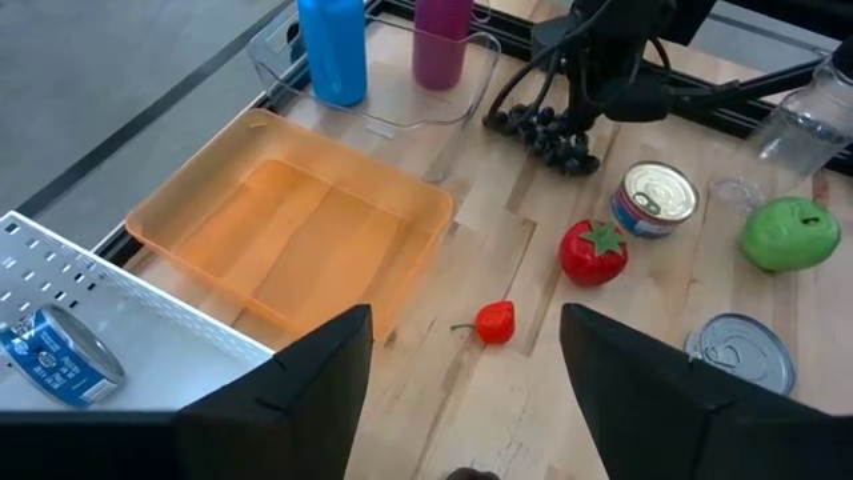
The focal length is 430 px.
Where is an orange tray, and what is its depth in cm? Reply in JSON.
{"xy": [297, 224], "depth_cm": 47.4}
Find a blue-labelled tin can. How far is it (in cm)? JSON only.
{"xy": [656, 195], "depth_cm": 48.2}
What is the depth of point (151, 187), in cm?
154.1
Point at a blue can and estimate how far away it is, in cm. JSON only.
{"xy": [55, 348], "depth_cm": 30.4}
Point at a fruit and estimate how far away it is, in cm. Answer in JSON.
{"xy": [792, 231], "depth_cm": 44.1}
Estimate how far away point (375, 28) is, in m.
0.67
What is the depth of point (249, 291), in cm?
42.9
